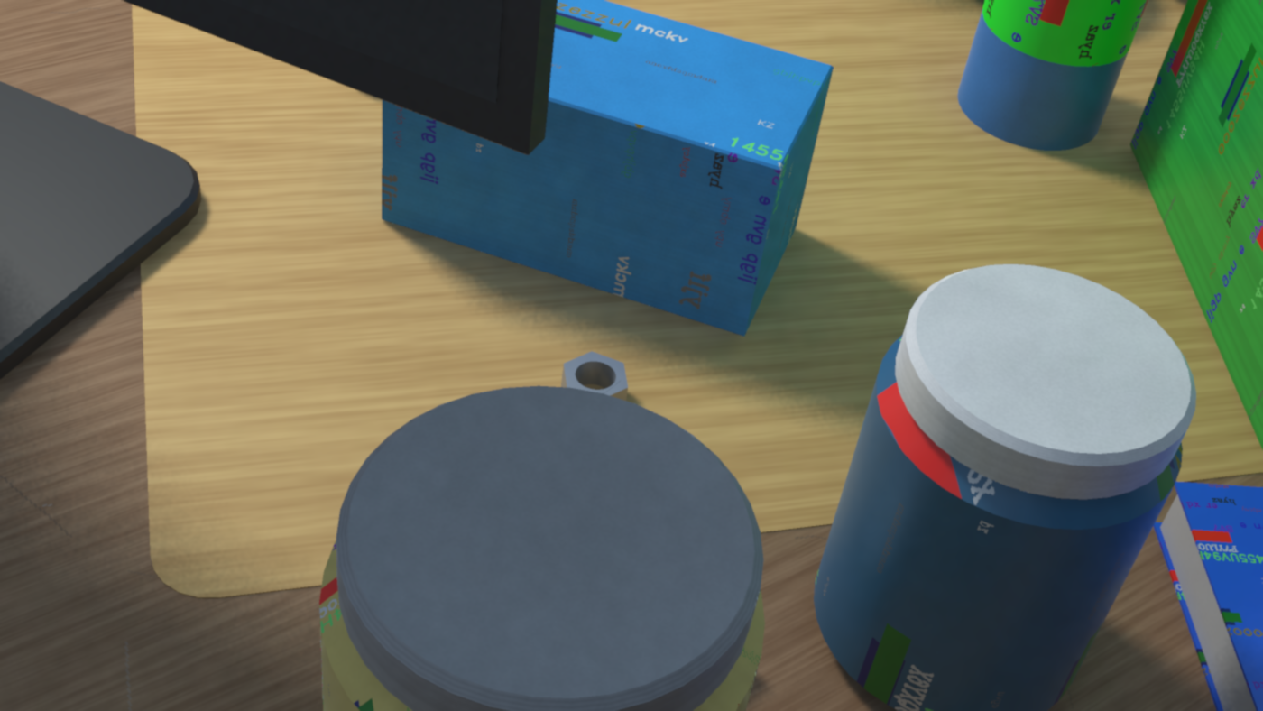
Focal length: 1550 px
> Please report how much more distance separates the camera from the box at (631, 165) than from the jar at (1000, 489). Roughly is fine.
14 cm
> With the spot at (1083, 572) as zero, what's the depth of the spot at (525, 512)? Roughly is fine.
-9 cm
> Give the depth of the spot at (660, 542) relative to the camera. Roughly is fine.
28 cm
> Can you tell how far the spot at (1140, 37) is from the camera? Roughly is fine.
71 cm
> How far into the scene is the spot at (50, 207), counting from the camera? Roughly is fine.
52 cm
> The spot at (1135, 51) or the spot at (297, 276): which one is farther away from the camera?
The spot at (1135, 51)
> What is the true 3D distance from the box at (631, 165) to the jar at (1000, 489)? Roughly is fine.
19 cm
